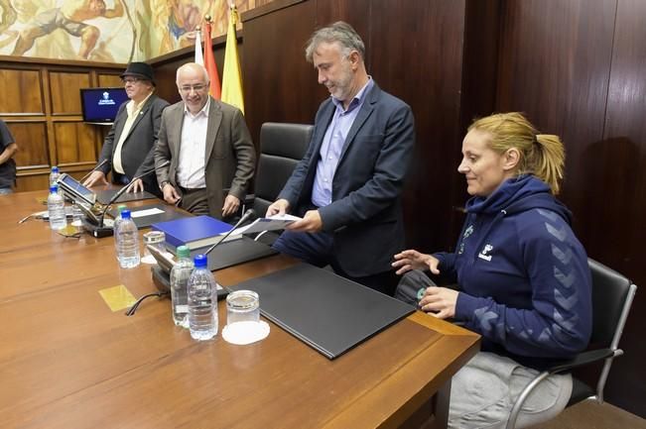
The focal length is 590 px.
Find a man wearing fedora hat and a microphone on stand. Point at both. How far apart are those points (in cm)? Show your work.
Man wearing fedora hat: at (133, 134), depth ~ 382.6 cm
Microphone on stand: at (115, 197), depth ~ 239.3 cm
Difference in the image plane ~ 59.3 cm
Depth difference = 382.6 - 239.3 = 143.3 cm
Straight-line distance = sqrt(difference in the image plane**2 + depth difference**2) = sqrt(59.3**2 + 143.3**2) = 155.1 cm
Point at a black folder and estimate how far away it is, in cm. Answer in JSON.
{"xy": [324, 307], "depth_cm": 162.3}
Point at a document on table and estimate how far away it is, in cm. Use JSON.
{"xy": [268, 224], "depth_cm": 186.6}
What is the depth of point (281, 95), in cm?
354.1
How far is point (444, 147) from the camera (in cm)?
258.8
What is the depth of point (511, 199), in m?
1.729
